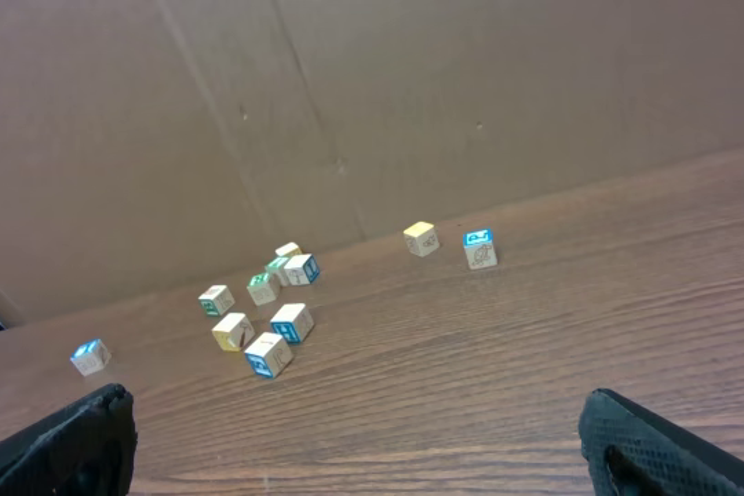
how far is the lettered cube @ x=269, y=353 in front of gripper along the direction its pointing 277 millimetres
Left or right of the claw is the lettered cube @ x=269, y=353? left
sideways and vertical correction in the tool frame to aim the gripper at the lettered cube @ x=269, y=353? 97 millimetres left; 202 millimetres down
